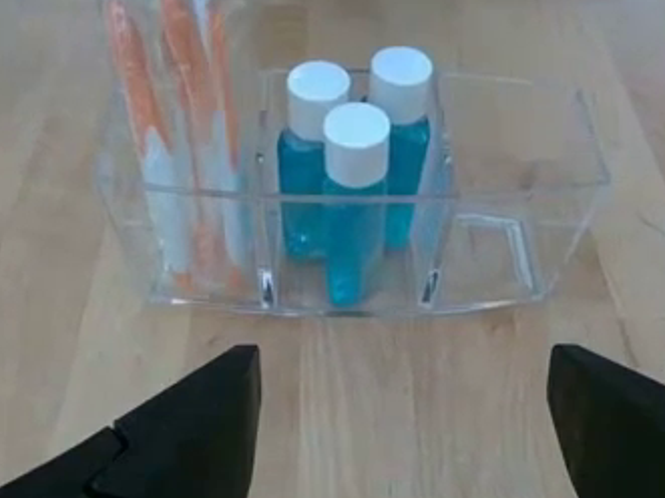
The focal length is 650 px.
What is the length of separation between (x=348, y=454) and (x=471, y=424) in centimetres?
5.0

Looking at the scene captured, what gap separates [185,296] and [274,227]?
0.178 feet

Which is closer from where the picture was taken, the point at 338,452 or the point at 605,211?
the point at 338,452

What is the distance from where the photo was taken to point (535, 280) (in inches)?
11.64

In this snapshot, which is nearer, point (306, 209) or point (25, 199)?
point (306, 209)

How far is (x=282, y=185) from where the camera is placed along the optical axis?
25.1 centimetres

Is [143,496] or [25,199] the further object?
[25,199]

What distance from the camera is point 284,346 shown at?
0.902 feet

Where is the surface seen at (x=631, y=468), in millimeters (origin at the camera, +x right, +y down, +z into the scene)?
(38, 28, 80)

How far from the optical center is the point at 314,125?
0.232 metres

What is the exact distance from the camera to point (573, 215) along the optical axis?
31.9 cm

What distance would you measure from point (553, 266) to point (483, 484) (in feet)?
0.361

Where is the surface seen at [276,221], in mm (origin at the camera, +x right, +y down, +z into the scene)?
(-22, -11, 260)

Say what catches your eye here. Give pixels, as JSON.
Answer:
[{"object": "clear organizer", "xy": [358, 207]}]

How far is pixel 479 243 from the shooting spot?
0.308 m

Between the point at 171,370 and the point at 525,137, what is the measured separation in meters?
0.220

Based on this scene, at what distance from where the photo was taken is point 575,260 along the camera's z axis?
30.4cm

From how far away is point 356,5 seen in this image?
1.389 ft
